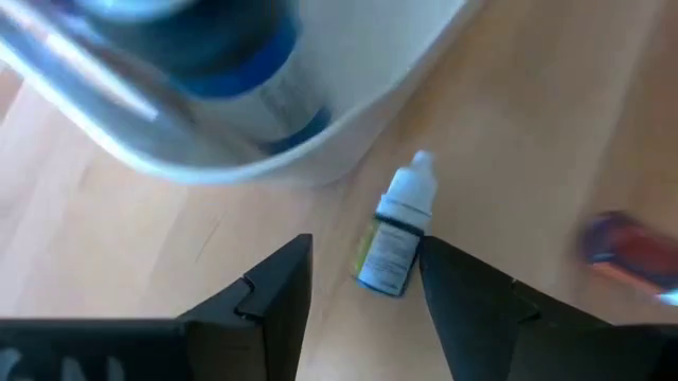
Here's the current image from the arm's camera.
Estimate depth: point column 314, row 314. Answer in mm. 125 millimeters
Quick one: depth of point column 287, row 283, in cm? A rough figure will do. 7 centimeters
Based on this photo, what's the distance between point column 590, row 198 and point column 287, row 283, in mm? 114 millimeters
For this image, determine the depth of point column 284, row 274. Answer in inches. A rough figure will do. 3 inches
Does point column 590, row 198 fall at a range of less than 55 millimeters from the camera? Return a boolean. false
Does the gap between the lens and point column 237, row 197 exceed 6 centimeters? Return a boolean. true
